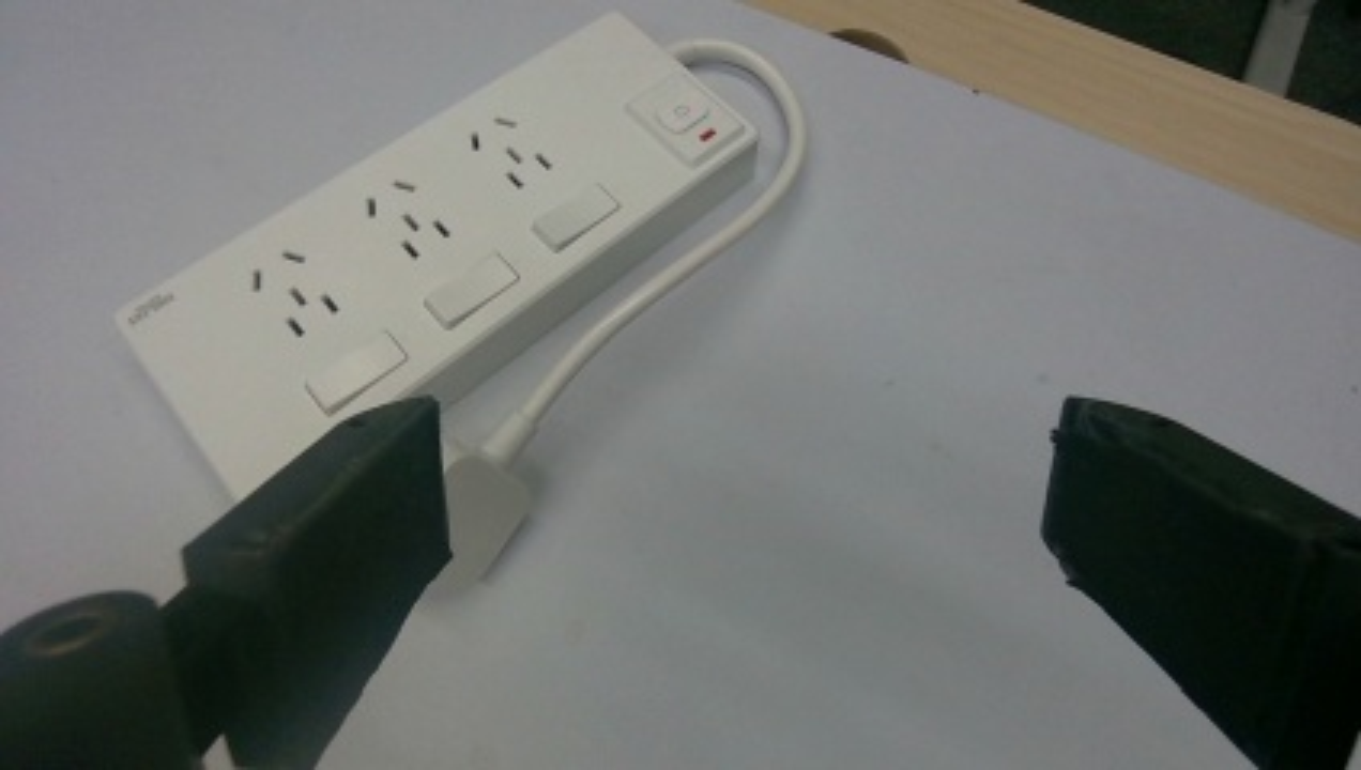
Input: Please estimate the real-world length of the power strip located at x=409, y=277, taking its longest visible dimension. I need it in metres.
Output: 0.209
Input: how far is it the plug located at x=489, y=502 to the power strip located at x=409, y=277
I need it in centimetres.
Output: 8.2
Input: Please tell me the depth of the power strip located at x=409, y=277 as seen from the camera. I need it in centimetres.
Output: 23.1
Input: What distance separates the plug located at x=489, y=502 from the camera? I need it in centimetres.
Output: 20.3
